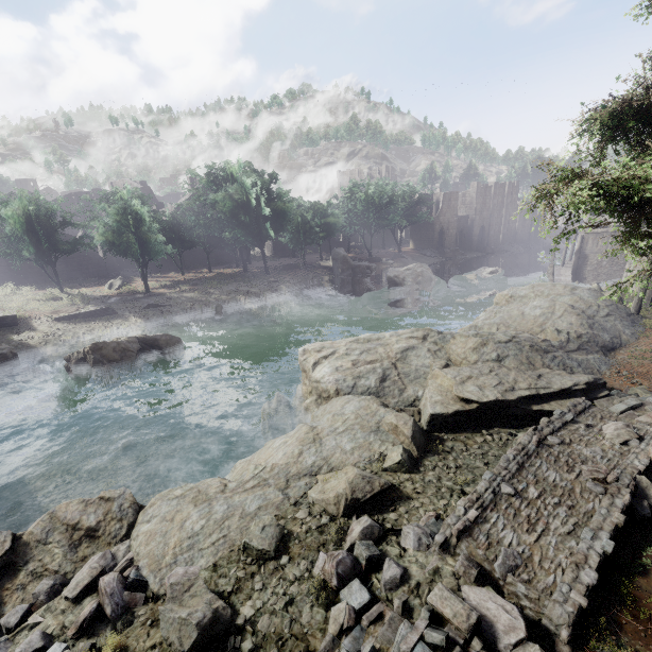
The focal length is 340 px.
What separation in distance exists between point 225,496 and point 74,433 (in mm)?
10469

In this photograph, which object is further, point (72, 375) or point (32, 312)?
point (32, 312)

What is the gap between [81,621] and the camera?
5471mm

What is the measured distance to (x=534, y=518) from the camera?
611 centimetres

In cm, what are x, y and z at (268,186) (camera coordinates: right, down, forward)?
(-643, -1546, 3776)

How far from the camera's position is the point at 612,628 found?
4651 mm

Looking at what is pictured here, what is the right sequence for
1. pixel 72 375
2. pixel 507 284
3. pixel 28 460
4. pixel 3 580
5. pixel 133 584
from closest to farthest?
pixel 133 584 → pixel 3 580 → pixel 28 460 → pixel 72 375 → pixel 507 284

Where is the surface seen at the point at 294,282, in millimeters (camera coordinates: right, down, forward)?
(-3692, -5042, 39876)

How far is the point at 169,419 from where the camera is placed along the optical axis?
49.4 feet

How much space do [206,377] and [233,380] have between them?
148 centimetres

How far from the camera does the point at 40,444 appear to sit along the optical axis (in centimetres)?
1364

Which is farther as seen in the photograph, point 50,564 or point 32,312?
point 32,312

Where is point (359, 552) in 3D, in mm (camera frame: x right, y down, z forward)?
(581, 3956, 5887)

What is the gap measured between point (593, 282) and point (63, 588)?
153 ft

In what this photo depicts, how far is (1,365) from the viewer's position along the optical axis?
18904mm

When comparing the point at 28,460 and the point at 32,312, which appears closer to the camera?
the point at 28,460

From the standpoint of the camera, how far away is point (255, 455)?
10.1m

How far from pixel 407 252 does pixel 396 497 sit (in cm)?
5826

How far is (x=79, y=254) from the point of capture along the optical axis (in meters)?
39.0

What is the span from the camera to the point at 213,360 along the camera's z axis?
21934 millimetres

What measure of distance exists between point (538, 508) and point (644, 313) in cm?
2169

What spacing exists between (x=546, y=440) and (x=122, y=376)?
19.4m

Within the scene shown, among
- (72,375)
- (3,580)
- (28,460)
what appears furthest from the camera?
(72,375)
